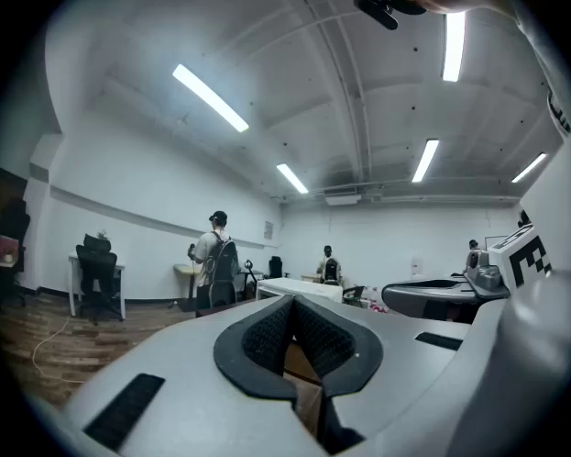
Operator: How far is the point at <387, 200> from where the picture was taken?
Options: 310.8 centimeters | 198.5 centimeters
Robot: 310.8 centimeters
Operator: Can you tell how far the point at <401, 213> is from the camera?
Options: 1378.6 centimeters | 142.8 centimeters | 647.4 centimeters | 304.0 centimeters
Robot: 304.0 centimeters
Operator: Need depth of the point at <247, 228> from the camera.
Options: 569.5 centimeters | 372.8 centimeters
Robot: 372.8 centimeters
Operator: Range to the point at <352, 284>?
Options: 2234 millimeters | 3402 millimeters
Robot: 3402 millimeters
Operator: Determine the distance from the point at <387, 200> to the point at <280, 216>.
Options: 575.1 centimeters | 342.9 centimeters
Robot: 342.9 centimeters
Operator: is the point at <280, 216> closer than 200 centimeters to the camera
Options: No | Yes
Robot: No
